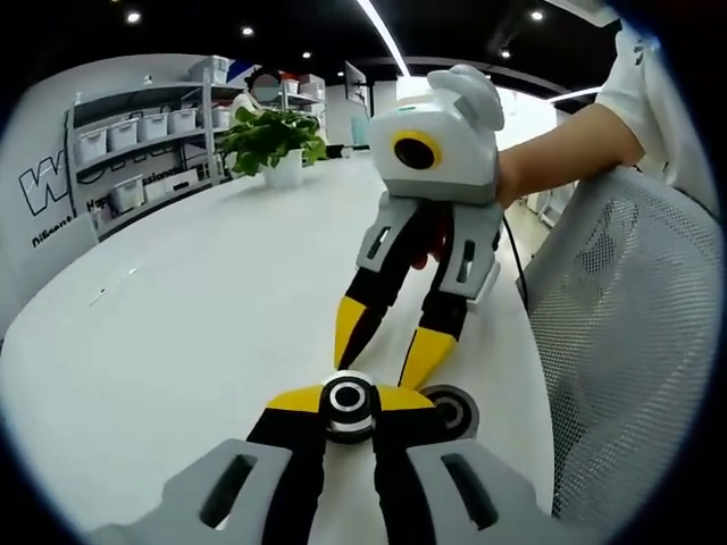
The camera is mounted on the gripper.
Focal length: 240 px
How far is the surface at (272, 360) from the surface at (227, 294)? Going straight from the surface at (272, 360) to the surface at (227, 294) covers 116 millimetres.
Work out how far the surface at (227, 294) is from the camera's viewpoint. The depth of the surface at (227, 294) is 236 millimetres.
What depth does the camera see the surface at (207, 396) at? The surface at (207, 396) has a depth from the camera of 130 millimetres.
